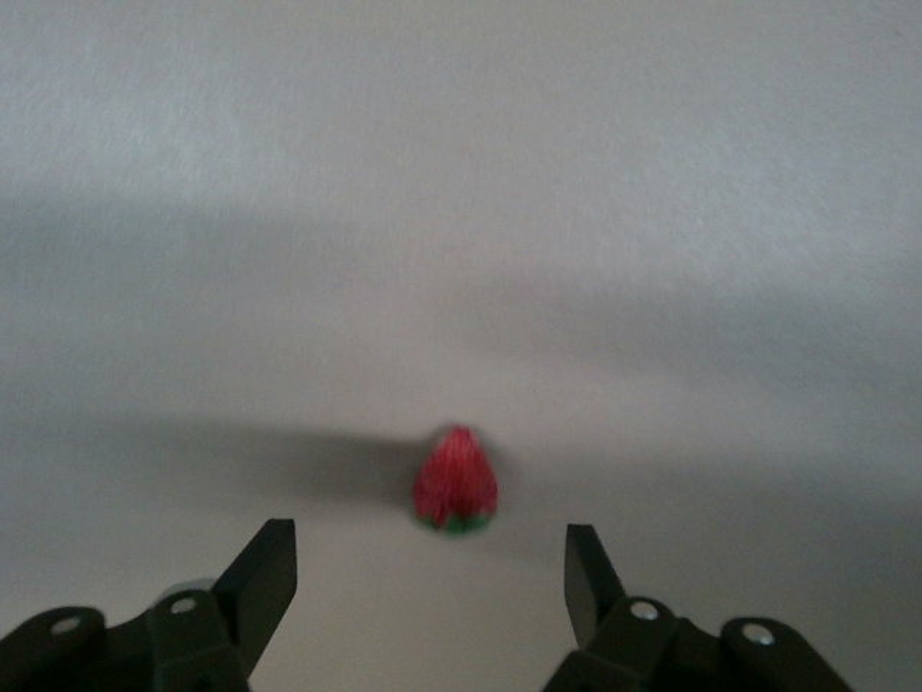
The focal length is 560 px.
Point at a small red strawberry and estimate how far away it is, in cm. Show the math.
Location: (455, 483)
Edges: (432, 525), (484, 454)
Size in the image = sqrt((484 - 432)^2 + (525 - 454)^2) = 88 px
Actual size ≈ 3.4 cm
Depth = focal length * actual size / size in the image = 560 * 3.4 / 88 = 21.6 cm
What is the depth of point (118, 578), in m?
0.217
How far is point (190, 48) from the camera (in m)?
0.179
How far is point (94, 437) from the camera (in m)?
0.205
